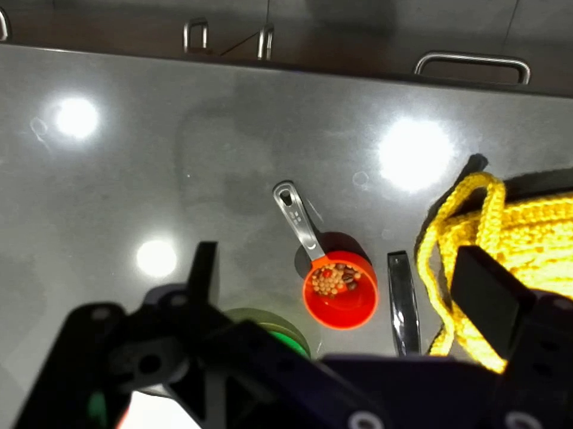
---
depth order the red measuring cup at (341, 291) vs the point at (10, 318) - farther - the point at (10, 318)
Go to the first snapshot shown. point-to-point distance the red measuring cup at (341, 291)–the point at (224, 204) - 130 millimeters
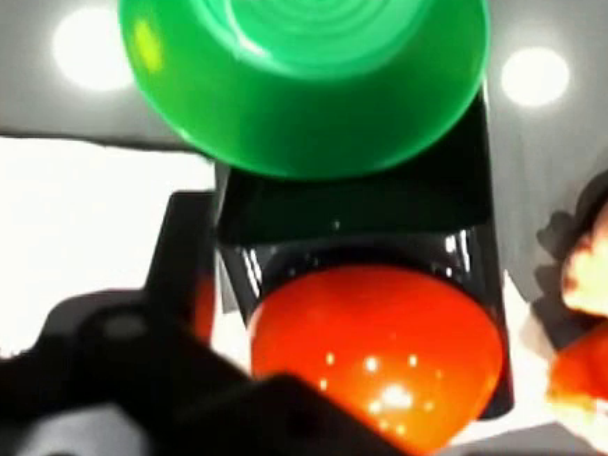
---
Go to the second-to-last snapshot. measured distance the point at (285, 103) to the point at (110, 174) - 166 millimeters
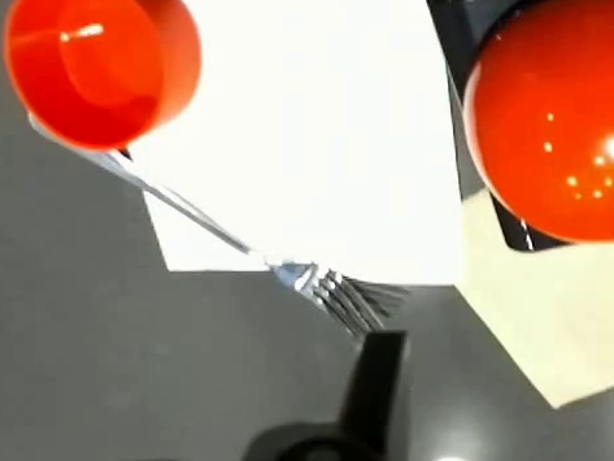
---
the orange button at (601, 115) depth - 283 millimeters
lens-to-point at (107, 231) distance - 527 millimeters
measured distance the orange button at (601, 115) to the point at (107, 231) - 312 millimeters
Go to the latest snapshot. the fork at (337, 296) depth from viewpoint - 503 millimeters
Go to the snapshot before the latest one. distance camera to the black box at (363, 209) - 349 millimeters
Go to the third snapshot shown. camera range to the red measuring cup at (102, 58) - 448 millimeters
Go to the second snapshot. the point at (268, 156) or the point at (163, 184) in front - the point at (268, 156)
